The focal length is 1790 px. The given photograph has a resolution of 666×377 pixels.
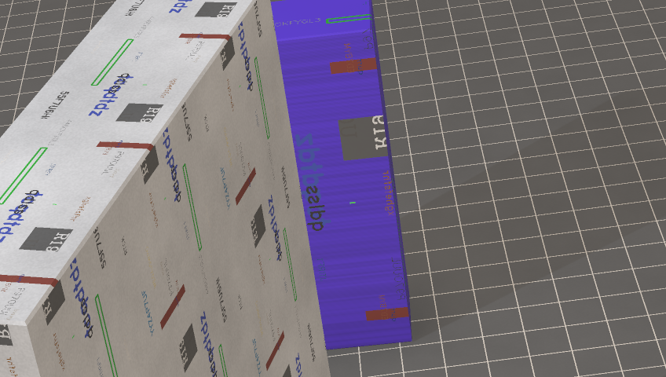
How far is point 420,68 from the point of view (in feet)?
3.687

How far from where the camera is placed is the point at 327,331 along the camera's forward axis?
878mm

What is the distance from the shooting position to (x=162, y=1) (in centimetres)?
61.1

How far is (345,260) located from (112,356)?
357 mm

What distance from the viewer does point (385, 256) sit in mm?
855

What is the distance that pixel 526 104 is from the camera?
1069mm

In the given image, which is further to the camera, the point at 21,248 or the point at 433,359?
the point at 433,359

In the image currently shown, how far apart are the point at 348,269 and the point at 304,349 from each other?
192mm

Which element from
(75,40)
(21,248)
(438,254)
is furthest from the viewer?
(75,40)

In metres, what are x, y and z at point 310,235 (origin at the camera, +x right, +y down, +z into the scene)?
(-0.011, 0.022, 0.849)

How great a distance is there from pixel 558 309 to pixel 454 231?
0.306 ft

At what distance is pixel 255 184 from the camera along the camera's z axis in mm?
611

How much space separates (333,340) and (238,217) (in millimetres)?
294

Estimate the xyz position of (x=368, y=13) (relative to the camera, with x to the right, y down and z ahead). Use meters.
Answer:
(0.016, -0.079, 0.806)

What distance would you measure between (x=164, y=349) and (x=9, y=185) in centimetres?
7.0

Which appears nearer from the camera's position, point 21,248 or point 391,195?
point 21,248

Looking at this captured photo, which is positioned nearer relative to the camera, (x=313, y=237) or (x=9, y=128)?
(x=9, y=128)

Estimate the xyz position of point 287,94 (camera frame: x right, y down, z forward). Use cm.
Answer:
(-2.1, -4.2, 81.0)

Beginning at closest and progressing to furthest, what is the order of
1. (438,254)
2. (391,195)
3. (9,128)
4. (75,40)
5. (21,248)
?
(21,248) < (9,128) < (391,195) < (438,254) < (75,40)

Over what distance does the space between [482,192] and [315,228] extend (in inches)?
6.72

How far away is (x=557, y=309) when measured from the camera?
0.890 m

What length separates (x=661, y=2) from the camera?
3.801ft

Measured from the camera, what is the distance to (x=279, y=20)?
811 mm
